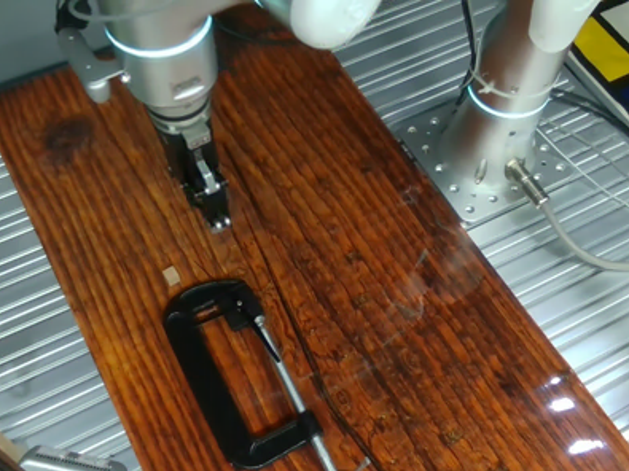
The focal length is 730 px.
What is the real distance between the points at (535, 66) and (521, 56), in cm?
2.7
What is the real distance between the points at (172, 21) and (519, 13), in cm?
48.3
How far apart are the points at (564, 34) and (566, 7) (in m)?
0.060
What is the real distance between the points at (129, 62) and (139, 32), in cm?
4.9
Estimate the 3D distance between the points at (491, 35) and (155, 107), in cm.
50.1
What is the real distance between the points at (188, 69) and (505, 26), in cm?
47.0
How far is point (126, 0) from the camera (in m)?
0.630
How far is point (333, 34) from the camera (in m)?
0.647
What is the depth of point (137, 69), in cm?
70.8
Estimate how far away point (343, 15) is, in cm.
63.6
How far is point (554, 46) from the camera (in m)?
0.969
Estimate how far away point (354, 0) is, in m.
0.632
